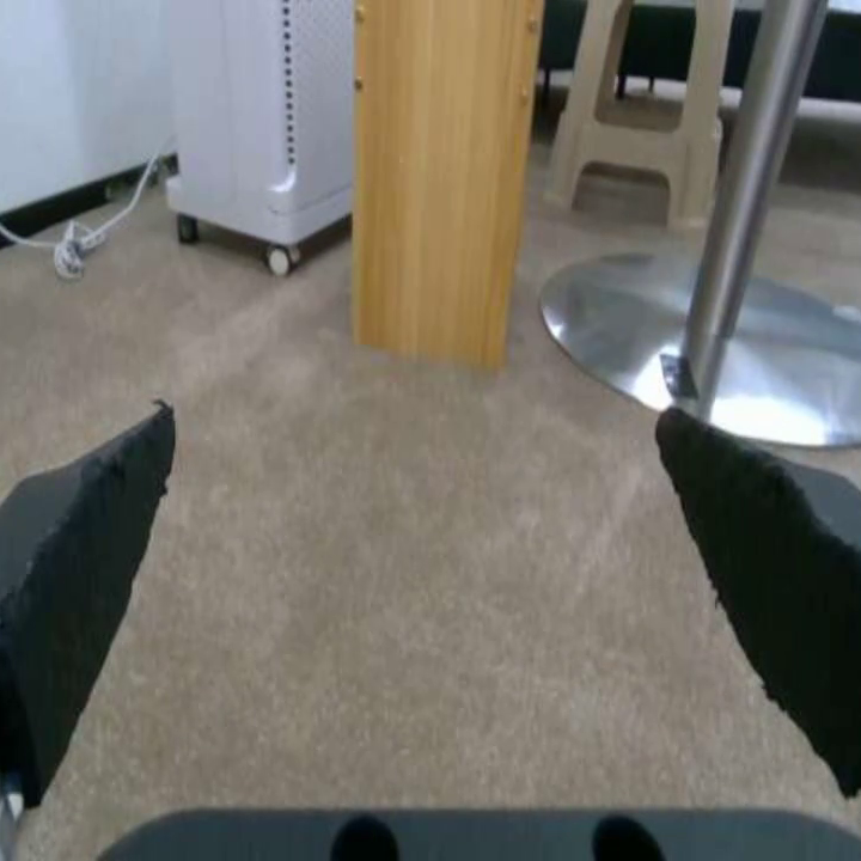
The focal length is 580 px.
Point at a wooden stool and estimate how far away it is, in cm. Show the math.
Pixel: (608, 129)
Edges: (570, 92), (716, 116)
Apparent size = sqrt((716 - 570)**2 + (116 - 92)**2) = 148 px
Actual size ~ 31.8 cm
Depth = focal length * actual size / apparent size = 580 * 31.8 / 148 = 124.6 cm
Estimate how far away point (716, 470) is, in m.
0.105
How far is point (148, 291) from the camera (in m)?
1.044
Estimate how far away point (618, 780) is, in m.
0.425
